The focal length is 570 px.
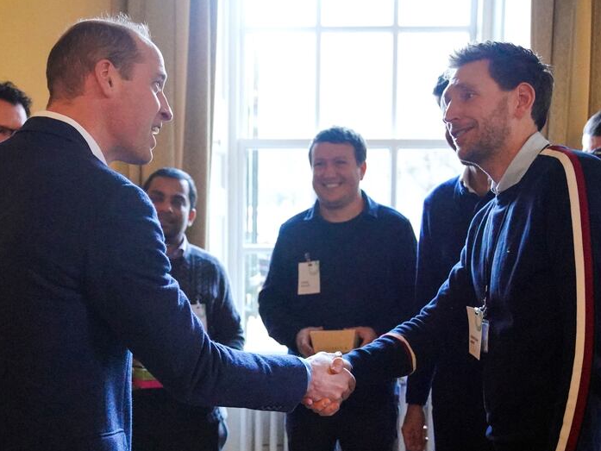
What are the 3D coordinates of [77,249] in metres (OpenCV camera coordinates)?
(-0.44, 0.05, 1.11)

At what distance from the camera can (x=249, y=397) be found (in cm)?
140

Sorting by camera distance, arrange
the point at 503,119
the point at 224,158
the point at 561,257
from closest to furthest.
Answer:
1. the point at 561,257
2. the point at 503,119
3. the point at 224,158

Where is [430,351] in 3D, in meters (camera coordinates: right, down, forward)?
(0.46, 0.44, 2.03)

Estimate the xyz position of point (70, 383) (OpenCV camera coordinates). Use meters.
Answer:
(-0.46, 0.31, 1.12)

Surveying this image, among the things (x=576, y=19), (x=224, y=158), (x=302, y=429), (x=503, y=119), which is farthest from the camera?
(x=224, y=158)

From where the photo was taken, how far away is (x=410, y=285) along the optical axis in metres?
2.48

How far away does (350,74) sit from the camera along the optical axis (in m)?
3.45

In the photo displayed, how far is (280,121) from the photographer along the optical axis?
3.46 metres

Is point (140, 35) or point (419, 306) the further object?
point (419, 306)

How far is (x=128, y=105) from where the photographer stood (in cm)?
132

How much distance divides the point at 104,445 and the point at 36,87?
95.8 inches

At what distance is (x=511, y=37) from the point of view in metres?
3.15

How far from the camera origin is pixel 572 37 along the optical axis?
2.80 metres

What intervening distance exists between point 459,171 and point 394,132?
447 mm

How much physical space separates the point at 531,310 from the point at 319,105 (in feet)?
7.50

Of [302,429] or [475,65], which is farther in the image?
[302,429]

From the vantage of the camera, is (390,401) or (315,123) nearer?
(390,401)

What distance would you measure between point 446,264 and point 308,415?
2.71ft

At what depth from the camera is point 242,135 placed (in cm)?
344

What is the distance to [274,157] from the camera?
3442mm

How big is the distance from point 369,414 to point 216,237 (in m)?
1.41

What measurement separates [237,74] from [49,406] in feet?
8.64
